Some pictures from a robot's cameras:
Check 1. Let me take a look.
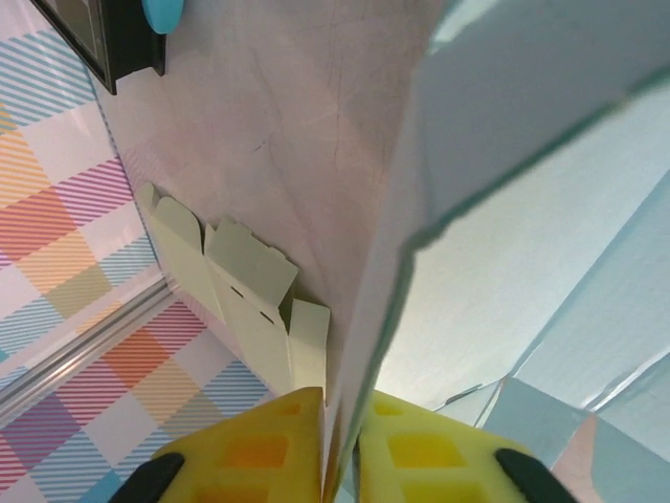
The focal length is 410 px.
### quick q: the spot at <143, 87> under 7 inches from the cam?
No

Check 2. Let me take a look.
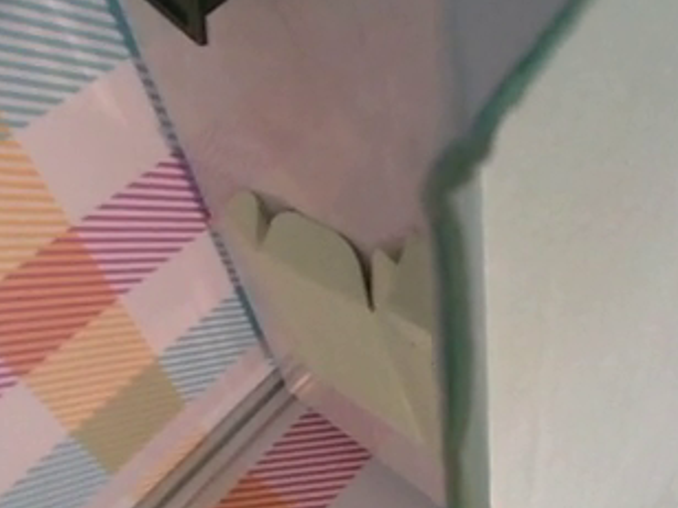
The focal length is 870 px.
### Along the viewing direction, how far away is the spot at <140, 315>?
27.7 inches

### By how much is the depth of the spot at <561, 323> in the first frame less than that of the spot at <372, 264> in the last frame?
12.4 inches

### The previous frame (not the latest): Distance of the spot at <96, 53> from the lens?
10.8 inches

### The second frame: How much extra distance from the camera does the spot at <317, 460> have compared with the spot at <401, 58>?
20.8 inches

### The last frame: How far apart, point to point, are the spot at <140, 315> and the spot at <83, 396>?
3.0 inches

